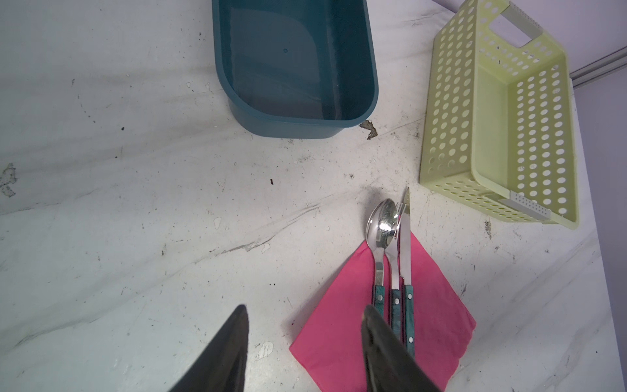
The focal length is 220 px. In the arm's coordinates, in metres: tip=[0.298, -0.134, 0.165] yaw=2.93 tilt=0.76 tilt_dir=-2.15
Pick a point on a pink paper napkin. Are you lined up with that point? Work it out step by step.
Pink paper napkin: at (339, 322)
Going straight down, the gripper lands at: (259, 279)
Error right in the image ≈ 0.089 m
Error up in the image ≈ -0.045 m
Image right, in the arm's axes = (cos(yaw), sin(yaw)) = (cos(2.93), sin(2.93)) = (-0.978, 0.210)
Image up, in the arm's axes = (-sin(yaw), cos(yaw)) = (-0.210, -0.978)
Move = error right · image right + error up · image up = 0.089 · (-0.978, 0.210) + (-0.045) · (-0.210, -0.978) = (-0.078, 0.063) m
New position = tip + move = (0.298, -0.134) + (-0.078, 0.063) = (0.220, -0.071) m
Distance to move = √((-0.078)² + 0.063²) = 0.100 m
Lined up (within 0.02 m)? 0.100 ≥ 0.02, so no
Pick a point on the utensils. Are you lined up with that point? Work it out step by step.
Utensils: at (393, 264)
Going straight down, the gripper lands at: (259, 279)
Error right in the image ≈ 0.164 m
Error up in the image ≈ 0.011 m
Image right, in the arm's axes = (cos(yaw), sin(yaw)) = (cos(2.93), sin(2.93)) = (-0.978, 0.210)
Image up, in the arm's axes = (-sin(yaw), cos(yaw)) = (-0.210, -0.978)
Move = error right · image right + error up · image up = 0.164 · (-0.978, 0.210) + 0.011 · (-0.210, -0.978) = (-0.163, 0.024) m
New position = tip + move = (0.298, -0.134) + (-0.163, 0.024) = (0.135, -0.110) m
Distance to move = √((-0.163)² + 0.024²) = 0.165 m
Lined up (within 0.02 m)? 0.165 ≥ 0.02, so no
